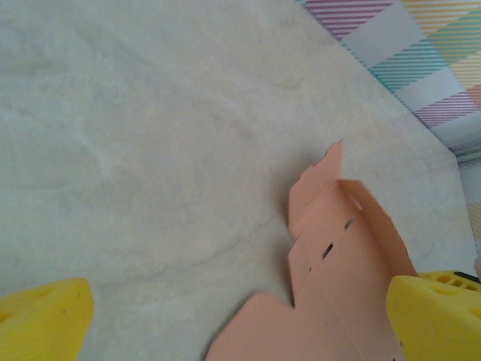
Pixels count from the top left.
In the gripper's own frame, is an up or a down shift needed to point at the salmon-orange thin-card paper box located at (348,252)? down
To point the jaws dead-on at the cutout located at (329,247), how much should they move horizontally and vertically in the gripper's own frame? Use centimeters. right 8.7 cm and down 10.4 cm
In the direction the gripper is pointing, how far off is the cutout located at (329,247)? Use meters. 0.152 m
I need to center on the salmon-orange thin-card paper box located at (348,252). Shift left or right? right
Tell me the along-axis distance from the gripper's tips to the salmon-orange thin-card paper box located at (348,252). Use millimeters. 164 mm
